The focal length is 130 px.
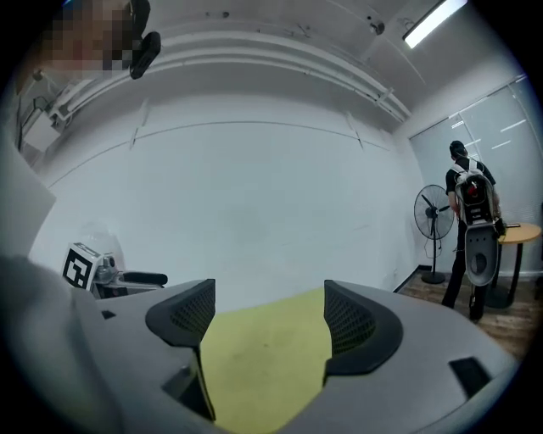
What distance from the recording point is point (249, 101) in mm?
993

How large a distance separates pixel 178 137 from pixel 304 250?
1310 millimetres

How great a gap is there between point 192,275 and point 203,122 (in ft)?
3.856

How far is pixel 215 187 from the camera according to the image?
32.14 inches

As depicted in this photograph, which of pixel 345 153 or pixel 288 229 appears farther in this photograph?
pixel 345 153

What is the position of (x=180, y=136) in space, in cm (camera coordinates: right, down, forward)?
(-71.8, -63.4, 79.1)

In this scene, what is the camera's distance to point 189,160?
0.791 meters

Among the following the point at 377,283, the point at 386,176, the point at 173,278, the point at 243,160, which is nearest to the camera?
the point at 173,278

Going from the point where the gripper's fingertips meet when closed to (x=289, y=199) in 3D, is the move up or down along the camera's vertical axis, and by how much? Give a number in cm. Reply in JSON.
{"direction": "up", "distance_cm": 18.1}

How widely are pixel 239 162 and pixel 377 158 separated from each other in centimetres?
170.6

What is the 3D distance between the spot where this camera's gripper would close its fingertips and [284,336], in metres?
0.505

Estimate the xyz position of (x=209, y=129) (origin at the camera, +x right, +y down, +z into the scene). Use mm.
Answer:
(-500, -708, 857)

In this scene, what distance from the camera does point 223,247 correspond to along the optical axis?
778mm

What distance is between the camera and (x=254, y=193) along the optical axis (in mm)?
877

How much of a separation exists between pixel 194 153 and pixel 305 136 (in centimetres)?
96.3

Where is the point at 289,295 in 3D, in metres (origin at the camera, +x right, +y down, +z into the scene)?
(0.131, 0.557, 0.822)

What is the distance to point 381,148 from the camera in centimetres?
138.8

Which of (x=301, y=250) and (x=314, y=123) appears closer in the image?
(x=301, y=250)

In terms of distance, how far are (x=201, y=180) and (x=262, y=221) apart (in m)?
0.506

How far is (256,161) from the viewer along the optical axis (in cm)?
91.4

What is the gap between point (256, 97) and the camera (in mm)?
1023

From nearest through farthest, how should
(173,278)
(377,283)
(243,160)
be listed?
(173,278) → (243,160) → (377,283)

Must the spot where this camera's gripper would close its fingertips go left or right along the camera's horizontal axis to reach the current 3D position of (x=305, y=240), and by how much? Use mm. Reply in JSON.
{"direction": "right", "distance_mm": 262}

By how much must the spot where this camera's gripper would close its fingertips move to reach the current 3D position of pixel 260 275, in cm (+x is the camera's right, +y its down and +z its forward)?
(-6.1, 33.2, 69.8)

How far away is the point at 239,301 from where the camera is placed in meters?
0.738

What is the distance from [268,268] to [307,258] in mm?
298

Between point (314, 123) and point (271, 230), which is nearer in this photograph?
point (271, 230)
